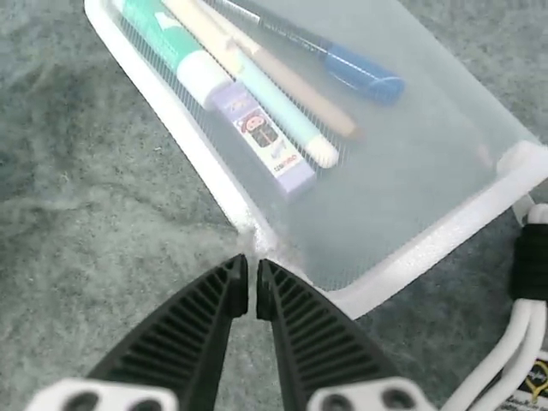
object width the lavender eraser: 1.7cm
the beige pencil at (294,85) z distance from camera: 20.3cm
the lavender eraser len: 6.4cm
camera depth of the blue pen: 20.5cm
